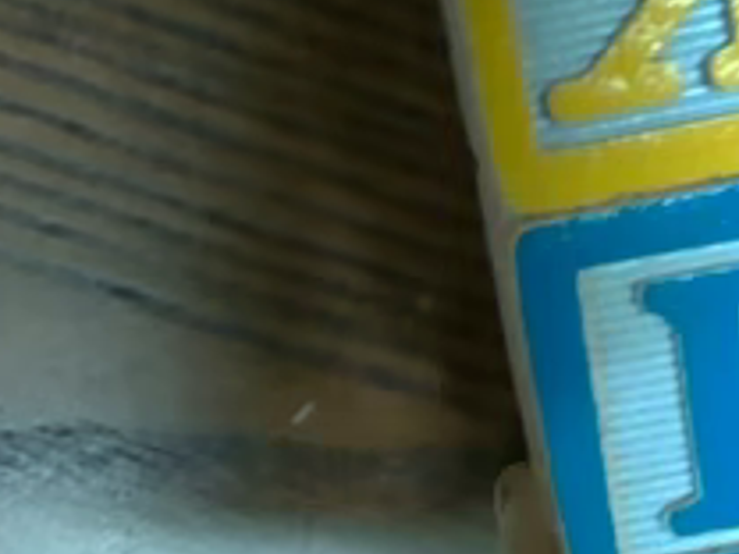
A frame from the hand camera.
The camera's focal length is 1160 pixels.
Looking at this photo, what's the depth of the point at [644, 161], in mm? Digits only. 74
Looking at this photo, what's the depth of the point at [222, 342], in mm? Digits only. 109
Looking at this photo, what's the depth of the point at [293, 445], in mm? Digits only. 112
Looking at this photo, what's the depth of the point at [23, 200], in mm? Digits only. 106
Looking at this photo, what's the depth of the point at [595, 303], in mm? Digits only. 76
